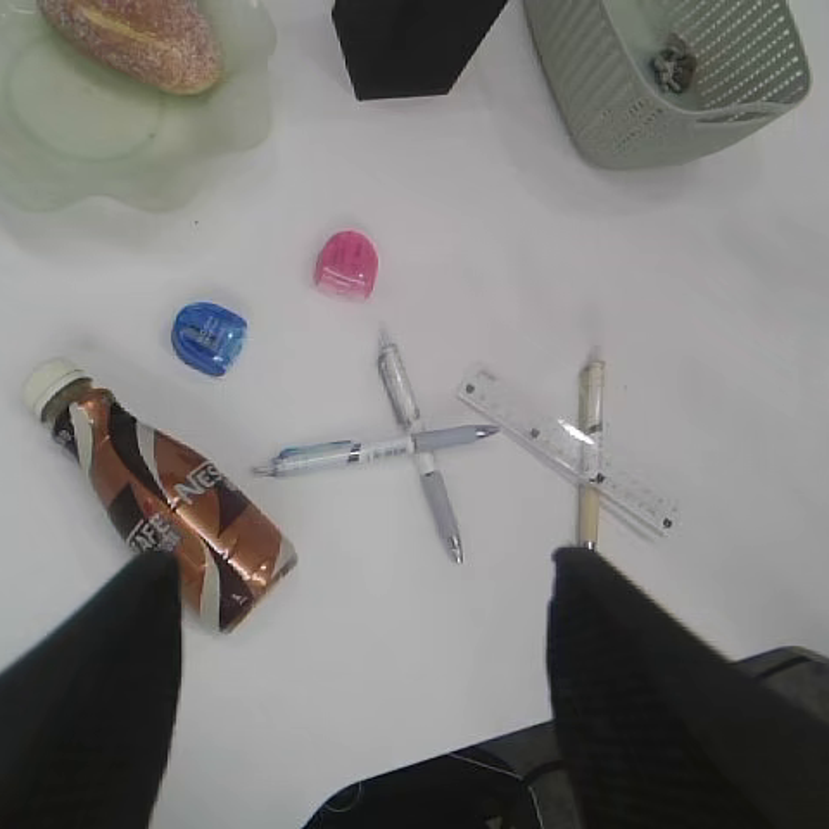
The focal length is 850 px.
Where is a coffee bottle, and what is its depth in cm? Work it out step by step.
Pixel: (171, 501)
Edge pixels: (36, 372), (263, 599)
Span in pixels = sqrt((263 - 36)**2 + (599 - 372)**2) = 321 px
Real span ~ 16.4 cm
Distance from the camera = focal length * real span / span in pixels = 850 * 16.4 / 321 = 43.4 cm
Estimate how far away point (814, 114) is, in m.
0.711
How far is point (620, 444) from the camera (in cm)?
56.5
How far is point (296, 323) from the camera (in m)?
0.522
